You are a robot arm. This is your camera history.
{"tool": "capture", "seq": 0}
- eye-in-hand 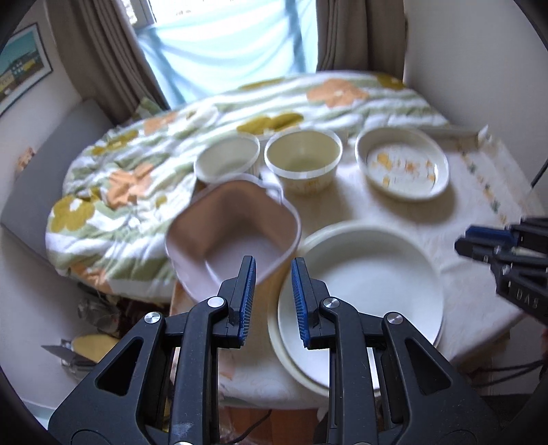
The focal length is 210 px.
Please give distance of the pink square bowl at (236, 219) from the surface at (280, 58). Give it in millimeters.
~1312 millimeters
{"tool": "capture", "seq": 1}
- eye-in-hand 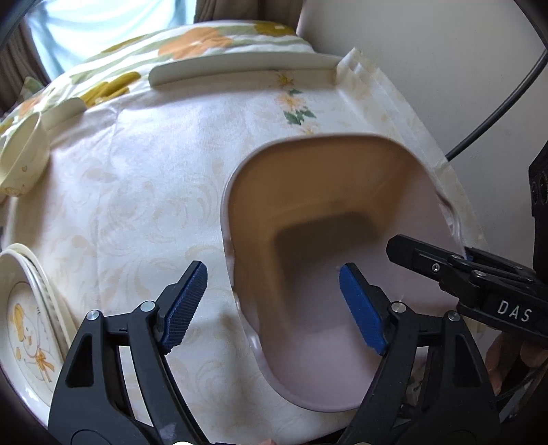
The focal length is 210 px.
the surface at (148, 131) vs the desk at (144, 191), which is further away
The surface at (148, 131) is further.
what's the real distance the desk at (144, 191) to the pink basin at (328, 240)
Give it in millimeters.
Looks like 152 millimeters.
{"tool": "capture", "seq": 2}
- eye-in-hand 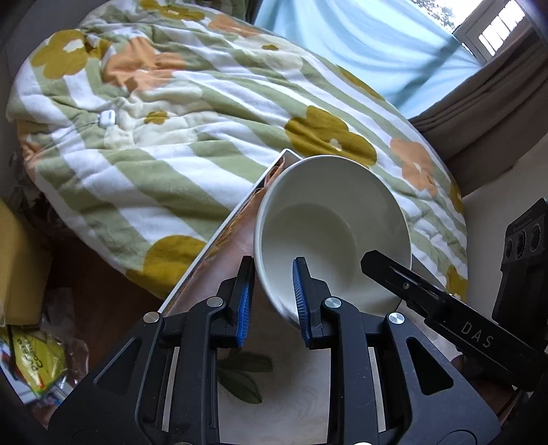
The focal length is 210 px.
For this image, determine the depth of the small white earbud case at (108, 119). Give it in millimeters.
Looks like 339 millimeters.
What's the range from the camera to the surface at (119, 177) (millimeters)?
About 287 millimeters from the camera.
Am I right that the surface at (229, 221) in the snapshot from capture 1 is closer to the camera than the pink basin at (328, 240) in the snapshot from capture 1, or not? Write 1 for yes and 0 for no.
1
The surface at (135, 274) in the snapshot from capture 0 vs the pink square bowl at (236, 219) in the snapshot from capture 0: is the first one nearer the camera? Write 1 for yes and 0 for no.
0
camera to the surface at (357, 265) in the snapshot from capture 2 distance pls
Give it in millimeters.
It's 156 millimeters away.
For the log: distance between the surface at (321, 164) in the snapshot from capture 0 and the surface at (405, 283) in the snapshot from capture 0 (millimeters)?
Approximately 220 millimeters.
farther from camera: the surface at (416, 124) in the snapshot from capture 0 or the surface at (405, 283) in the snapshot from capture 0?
The surface at (416, 124) in the snapshot from capture 0 is deeper.
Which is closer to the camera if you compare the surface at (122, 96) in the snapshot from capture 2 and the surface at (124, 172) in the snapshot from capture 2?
I'd say the surface at (124, 172) in the snapshot from capture 2.
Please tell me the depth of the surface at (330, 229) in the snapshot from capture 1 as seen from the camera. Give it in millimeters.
It's roughly 157 millimeters from the lens.
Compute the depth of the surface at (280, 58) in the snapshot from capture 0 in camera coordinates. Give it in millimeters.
I'd say 1135 millimeters.
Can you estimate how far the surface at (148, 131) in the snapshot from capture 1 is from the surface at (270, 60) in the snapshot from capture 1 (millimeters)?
About 169 millimeters apart.
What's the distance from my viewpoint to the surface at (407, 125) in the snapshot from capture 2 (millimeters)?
That's 725 millimeters.
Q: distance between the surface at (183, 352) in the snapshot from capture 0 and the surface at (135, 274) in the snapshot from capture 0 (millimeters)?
609 millimeters
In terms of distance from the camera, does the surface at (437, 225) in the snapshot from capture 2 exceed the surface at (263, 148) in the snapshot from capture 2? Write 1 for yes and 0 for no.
1
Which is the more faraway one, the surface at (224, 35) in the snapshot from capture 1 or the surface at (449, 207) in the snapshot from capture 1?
That would be the surface at (224, 35) in the snapshot from capture 1.
